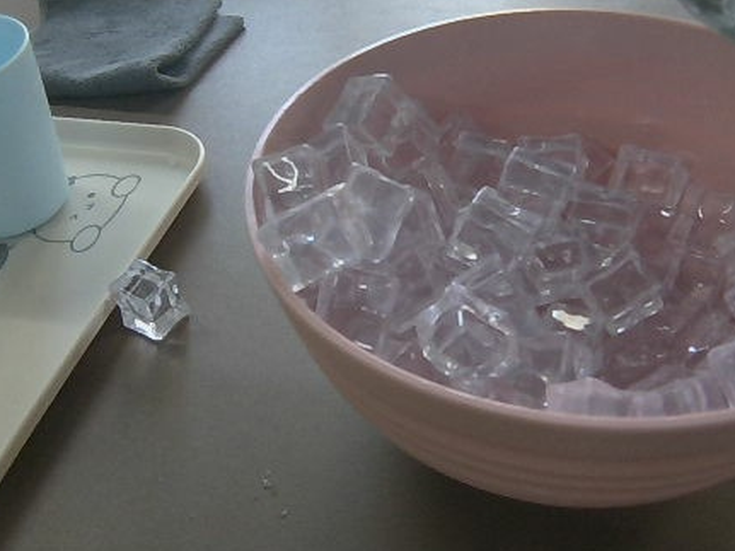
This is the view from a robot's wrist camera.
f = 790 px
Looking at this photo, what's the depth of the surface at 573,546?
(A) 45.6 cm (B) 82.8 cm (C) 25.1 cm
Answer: C
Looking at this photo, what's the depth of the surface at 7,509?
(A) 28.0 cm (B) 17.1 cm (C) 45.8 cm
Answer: A
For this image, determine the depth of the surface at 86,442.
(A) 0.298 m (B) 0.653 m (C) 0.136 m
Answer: A
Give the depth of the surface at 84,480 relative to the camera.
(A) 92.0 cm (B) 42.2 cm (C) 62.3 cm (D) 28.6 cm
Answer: D
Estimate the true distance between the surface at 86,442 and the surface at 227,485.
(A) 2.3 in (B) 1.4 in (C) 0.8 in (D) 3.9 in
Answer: A
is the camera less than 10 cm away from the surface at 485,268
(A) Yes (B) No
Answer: B
